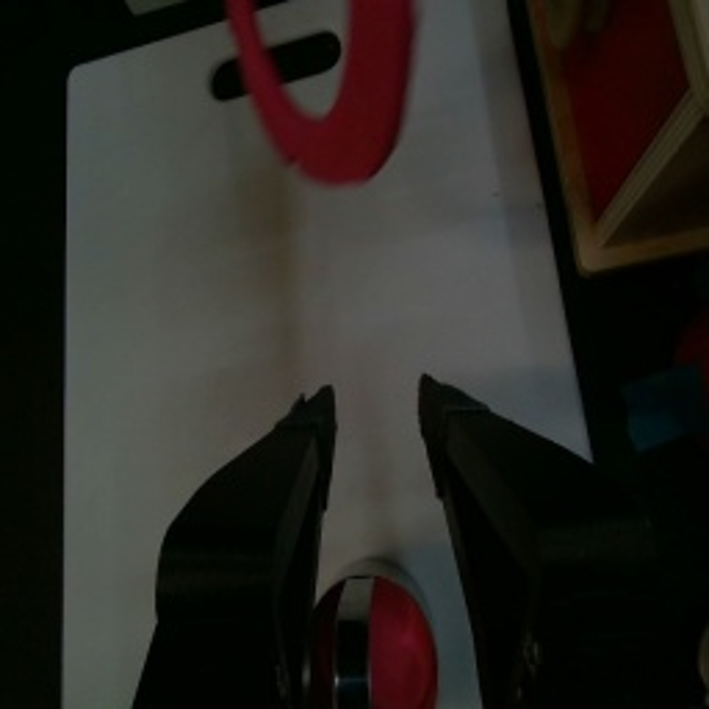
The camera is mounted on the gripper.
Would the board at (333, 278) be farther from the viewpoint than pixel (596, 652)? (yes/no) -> Yes.
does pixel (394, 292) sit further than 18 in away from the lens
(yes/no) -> No.
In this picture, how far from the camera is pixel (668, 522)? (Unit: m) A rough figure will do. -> 0.19
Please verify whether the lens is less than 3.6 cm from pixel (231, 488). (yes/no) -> No.
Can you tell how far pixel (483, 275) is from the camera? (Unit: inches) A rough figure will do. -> 8
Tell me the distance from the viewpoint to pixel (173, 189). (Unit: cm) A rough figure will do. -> 25
